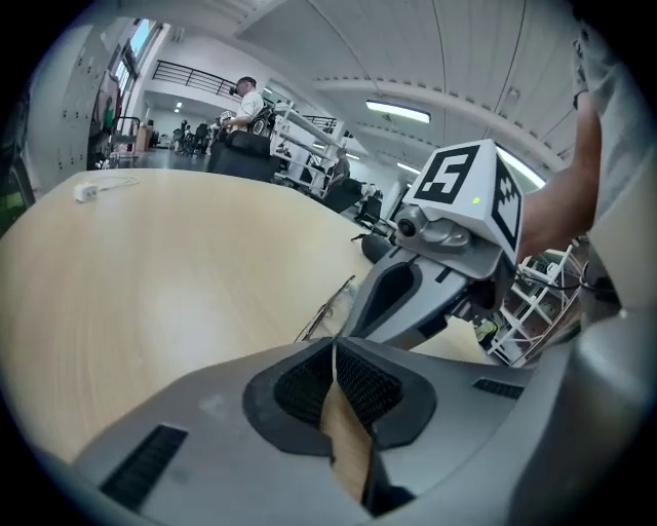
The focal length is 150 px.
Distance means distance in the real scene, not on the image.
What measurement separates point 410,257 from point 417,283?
1.25 inches

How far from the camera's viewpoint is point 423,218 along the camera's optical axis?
0.375ft

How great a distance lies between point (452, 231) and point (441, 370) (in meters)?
0.09

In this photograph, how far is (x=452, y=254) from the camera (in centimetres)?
9.3

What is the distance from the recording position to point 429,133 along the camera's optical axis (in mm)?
1852

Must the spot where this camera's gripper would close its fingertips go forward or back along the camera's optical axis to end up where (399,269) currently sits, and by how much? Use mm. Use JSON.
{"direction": "forward", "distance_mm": 28}

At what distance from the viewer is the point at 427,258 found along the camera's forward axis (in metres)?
0.11

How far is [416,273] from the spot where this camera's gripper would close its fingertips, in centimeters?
7.4

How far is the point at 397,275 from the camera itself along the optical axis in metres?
0.14

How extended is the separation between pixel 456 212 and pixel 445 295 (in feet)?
0.18

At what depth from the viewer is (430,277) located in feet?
0.33

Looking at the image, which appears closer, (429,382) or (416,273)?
(429,382)

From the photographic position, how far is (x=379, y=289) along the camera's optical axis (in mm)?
142

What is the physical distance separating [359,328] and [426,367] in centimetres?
7.5

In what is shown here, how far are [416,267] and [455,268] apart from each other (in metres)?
0.03

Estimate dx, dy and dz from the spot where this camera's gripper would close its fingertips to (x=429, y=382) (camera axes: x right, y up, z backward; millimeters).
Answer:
(31, 6, 64)

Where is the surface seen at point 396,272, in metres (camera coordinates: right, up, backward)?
(0.062, -0.010, -0.140)

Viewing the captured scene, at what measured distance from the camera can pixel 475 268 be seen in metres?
0.08

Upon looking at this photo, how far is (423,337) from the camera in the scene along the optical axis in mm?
96

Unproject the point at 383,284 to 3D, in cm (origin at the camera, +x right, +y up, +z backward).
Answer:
(5.0, -2.1, -14.4)

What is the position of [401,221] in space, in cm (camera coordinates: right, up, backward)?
(6.3, 3.6, -12.8)
